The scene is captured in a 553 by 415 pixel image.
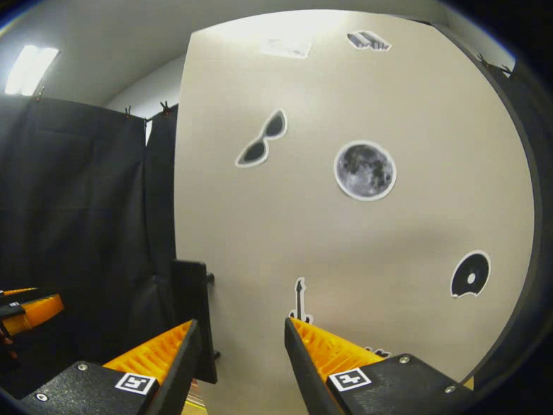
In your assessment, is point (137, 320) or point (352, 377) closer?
point (352, 377)

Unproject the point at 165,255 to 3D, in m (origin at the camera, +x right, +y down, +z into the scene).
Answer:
(-0.442, 0.218, 0.815)

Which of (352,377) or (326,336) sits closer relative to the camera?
(352,377)

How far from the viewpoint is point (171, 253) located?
31.91 inches

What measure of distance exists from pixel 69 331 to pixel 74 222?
49.6cm

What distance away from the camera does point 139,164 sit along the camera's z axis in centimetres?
92.6

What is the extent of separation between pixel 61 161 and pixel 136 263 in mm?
619

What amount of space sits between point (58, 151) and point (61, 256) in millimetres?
508

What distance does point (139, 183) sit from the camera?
889 mm

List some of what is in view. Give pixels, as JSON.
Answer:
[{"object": "cabinet door", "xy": [364, 241]}, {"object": "dark handle", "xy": [192, 289]}]

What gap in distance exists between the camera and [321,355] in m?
0.090

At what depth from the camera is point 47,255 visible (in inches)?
18.92

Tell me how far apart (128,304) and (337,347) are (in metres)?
0.952

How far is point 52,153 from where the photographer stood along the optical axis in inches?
22.33

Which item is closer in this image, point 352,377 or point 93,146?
point 352,377

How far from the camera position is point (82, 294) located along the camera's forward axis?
0.558m

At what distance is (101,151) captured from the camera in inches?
31.36

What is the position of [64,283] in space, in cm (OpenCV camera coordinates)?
(-75.6, 31.1, 51.0)
